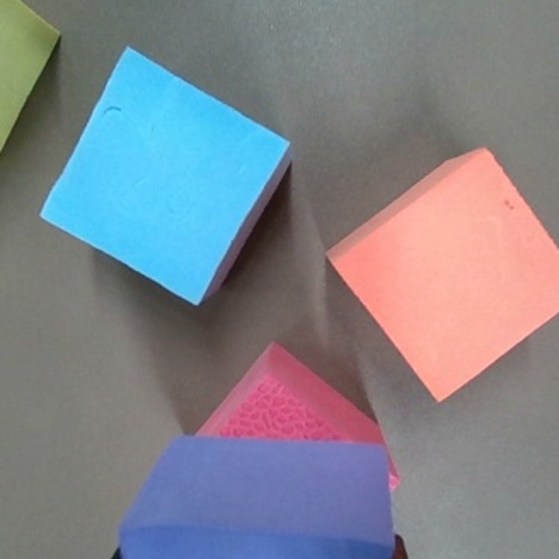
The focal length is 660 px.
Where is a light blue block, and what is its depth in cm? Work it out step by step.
Location: (167, 183)
Edges: (120, 260), (212, 97)
Span in the image = sqrt((212 - 120)^2 + (260 - 97)^2) = 187 px
True span: about 6.0 cm
Depth = focal length * true span / span in the image = 660 * 6.0 / 187 = 21.2 cm
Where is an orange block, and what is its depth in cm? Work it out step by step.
Location: (459, 271)
Edges: (383, 328), (532, 214)
Span in the image = sqrt((532 - 383)^2 + (328 - 214)^2) = 188 px
True span: about 6.1 cm
Depth = focal length * true span / span in the image = 660 * 6.1 / 188 = 21.4 cm
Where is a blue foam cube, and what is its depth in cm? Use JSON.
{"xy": [258, 541], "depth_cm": 13.2}
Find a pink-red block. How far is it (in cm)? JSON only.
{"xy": [282, 399], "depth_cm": 22.2}
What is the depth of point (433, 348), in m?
0.221
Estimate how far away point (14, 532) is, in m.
0.294
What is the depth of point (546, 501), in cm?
29.4
